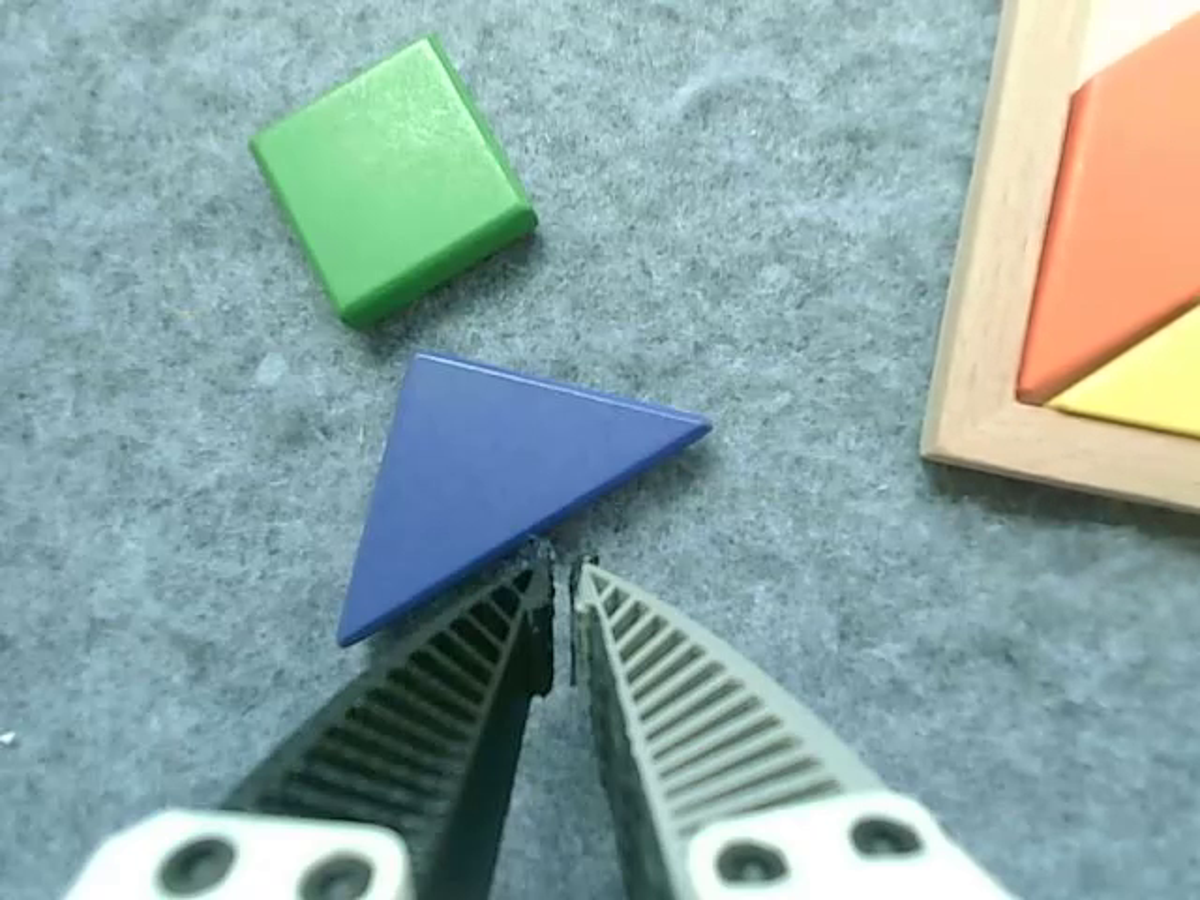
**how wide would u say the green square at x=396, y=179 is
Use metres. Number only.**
0.035

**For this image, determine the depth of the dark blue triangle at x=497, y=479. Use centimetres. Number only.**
12.7

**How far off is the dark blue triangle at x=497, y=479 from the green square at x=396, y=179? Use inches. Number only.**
2.0

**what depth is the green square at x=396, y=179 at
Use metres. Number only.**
0.134

